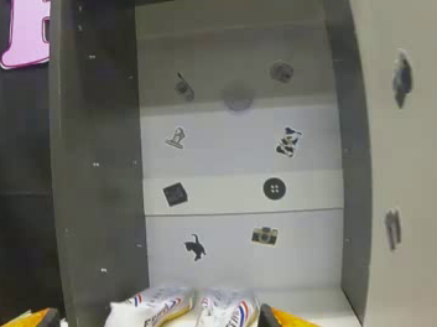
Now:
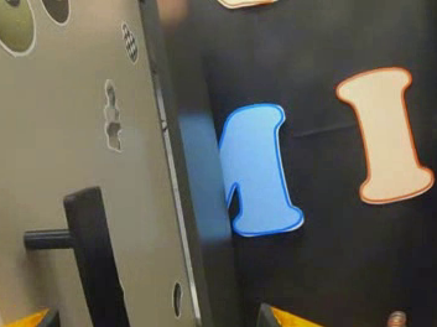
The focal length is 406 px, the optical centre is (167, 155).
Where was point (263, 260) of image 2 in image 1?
hidden
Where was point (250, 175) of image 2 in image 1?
hidden
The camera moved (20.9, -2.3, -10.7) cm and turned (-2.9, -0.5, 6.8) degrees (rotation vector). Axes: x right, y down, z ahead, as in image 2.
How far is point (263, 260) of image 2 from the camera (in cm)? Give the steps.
In image 1: hidden, so can't triangulate
Estimated depth ≈ 85.3 cm
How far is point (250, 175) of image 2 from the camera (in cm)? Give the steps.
In image 1: hidden, so can't triangulate
Estimated depth ≈ 86.5 cm
